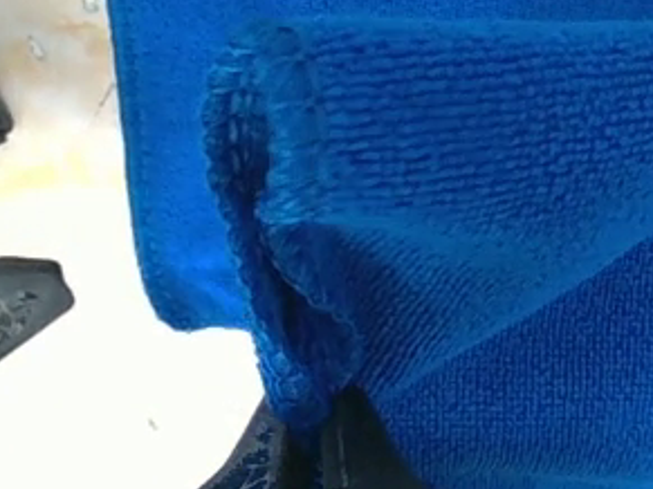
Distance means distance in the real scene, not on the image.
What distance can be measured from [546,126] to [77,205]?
0.180 m

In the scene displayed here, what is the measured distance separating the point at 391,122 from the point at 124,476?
26.2cm

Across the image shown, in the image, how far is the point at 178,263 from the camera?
0.255m

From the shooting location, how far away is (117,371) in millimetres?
310

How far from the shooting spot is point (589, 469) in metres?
0.197

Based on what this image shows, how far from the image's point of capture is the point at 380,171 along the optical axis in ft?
0.378

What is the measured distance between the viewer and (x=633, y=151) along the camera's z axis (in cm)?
13.1

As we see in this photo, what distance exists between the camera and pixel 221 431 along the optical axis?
30.8 centimetres

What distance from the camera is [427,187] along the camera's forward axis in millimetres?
118

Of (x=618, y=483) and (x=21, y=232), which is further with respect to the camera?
(x=21, y=232)

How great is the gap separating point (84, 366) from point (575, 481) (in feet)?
0.576

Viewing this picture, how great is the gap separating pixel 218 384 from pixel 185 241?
0.062 m

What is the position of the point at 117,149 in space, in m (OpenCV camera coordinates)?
(-0.054, -0.025, 0.255)

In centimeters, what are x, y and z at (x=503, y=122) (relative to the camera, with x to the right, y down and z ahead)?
(2.2, -1.5, 11.9)

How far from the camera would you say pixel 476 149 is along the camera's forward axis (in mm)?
118

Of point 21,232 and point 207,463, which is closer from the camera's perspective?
point 21,232

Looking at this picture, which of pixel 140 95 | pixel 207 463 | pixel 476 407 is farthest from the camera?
pixel 207 463

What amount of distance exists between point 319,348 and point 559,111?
44 mm

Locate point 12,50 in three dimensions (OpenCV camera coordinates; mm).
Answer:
(-80, -49, 250)

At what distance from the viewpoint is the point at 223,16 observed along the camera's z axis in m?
0.213

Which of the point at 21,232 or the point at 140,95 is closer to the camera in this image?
the point at 140,95

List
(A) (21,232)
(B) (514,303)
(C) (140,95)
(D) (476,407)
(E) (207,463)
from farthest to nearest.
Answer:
1. (E) (207,463)
2. (A) (21,232)
3. (C) (140,95)
4. (D) (476,407)
5. (B) (514,303)
